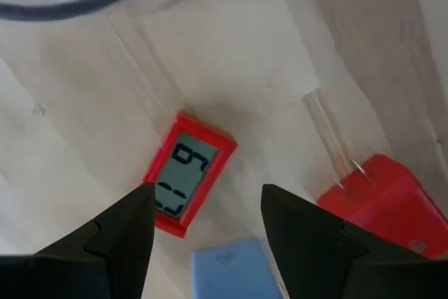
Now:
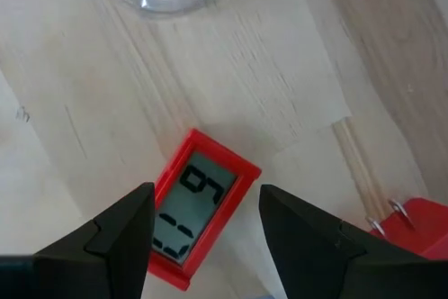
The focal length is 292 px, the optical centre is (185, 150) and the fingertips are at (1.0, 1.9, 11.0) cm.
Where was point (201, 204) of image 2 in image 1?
[191, 172]
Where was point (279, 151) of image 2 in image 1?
[257, 122]
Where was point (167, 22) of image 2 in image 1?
[150, 18]
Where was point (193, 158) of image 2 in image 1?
[181, 137]
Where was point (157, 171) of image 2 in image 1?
[153, 147]
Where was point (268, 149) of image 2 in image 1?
[247, 121]
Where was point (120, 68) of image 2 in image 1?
[114, 64]
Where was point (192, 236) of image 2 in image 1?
[185, 197]
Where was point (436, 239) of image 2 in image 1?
[384, 189]
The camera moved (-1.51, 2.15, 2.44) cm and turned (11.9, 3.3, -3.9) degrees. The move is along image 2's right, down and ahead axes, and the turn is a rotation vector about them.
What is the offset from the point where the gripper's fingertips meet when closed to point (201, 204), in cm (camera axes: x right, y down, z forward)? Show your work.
Match in image 1: (191, 172)
Lens distortion: small
Corrected for the turn = (191, 172) rotated by (-11.9, -3.3, 3.9) degrees = (170, 235)
Parallax in x = 170 - 201 = -31 px
Pixels from centre = 170 - 185 = -15 px
Depth = (focal length * move right - pixels from centre * move ahead) / parallax = (292 * (-1.51) - (-15) * 2.44) / (-31) = (-440.92 - (-36.6)) / (-31) = -404.32 / (-31) = 13.0 cm
Right of the camera = (x - centre x) * depth / focal length = (201 - 185) * 13.0 / 292 = 0.7 cm
Down from the camera = (y - centre y) * depth / focal length = (204 - 150) * 13.0 / 292 = 2.4 cm
From the fingertips = (right, down, depth) - fingertips = (0.7, 2.4, 13.0) - (1.0, 1.9, 11.0) = (-0.3, 0.5, 2.0) cm
Between the fingers? no
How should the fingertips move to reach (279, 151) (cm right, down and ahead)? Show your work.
Match in image 1: (257, 122)
Lens distortion: small
Corrected for the turn = (257, 122) rotated by (-11.9, -3.3, 3.9) degrees = (239, 187)
Parallax in x = 239 - 279 = -40 px
Pixels from centre = 239 - 185 = 54 px
Depth = (focal length * move right - pixels from centre * move ahead) / parallax = (292 * (-1.51) - 54 * 2.44) / (-40) = (-440.92 - 131.76) / (-40) = -572.68 / (-40) = 14.3 cm
Right of the camera = (x - centre x) * depth / focal length = (279 - 185) * 14.3 / 292 = 4.6 cm
Down from the camera = (y - centre y) * depth / focal length = (151 - 150) * 14.3 / 292 = 0.0 cm
From the fingertips = (right, down, depth) - fingertips = (4.6, 0.0, 14.3) - (1.0, 1.9, 11.0) = (3.6, -1.9, 3.3) cm
Between the fingers? no
